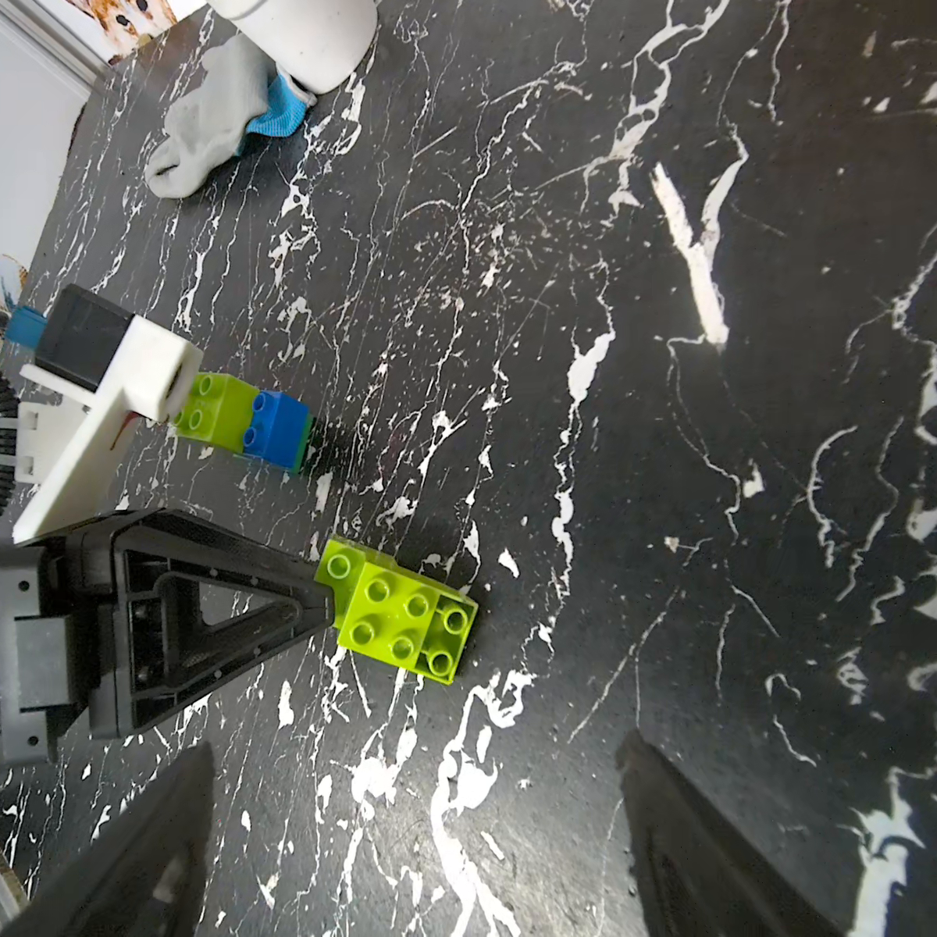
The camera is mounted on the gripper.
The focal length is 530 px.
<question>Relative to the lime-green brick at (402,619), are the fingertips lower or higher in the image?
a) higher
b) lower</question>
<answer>b</answer>
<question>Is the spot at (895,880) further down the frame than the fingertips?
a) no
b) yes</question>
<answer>b</answer>
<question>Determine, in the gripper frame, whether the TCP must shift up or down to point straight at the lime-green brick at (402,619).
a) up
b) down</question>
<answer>b</answer>
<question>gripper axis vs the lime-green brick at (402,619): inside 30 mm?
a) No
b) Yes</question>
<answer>a</answer>
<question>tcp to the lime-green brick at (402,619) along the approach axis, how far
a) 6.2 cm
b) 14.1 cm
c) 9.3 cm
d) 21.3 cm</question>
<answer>c</answer>
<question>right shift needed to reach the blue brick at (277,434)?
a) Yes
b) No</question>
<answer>b</answer>
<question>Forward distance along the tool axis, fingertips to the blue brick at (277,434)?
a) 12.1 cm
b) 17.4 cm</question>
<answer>b</answer>
